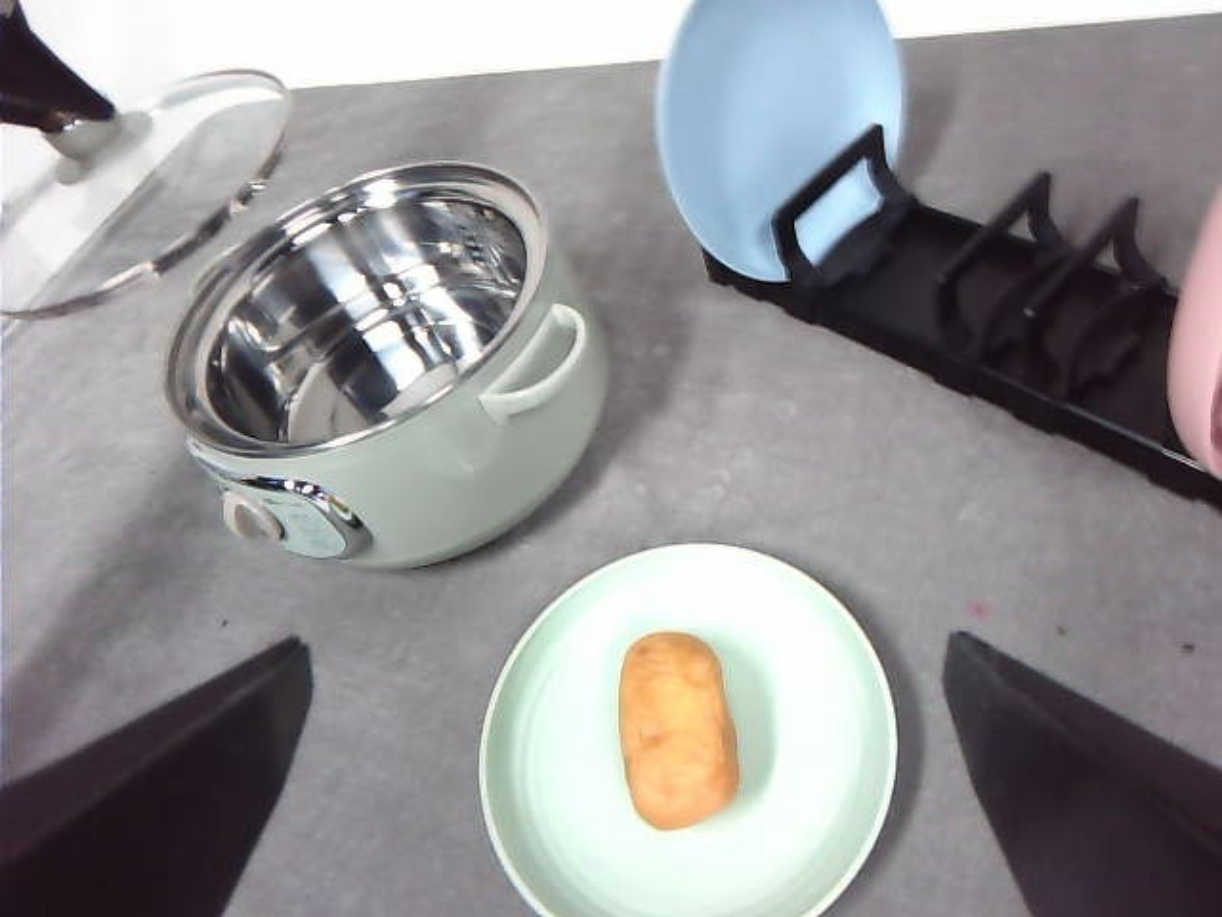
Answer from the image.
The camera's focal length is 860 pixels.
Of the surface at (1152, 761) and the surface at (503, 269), the surface at (1152, 761) is higher.
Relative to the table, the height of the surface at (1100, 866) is 325 millimeters.
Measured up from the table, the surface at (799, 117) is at 85 millimeters.
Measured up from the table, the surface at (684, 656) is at 51 millimeters.
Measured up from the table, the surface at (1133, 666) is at 0 millimeters.
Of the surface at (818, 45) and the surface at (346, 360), the surface at (346, 360) is lower.
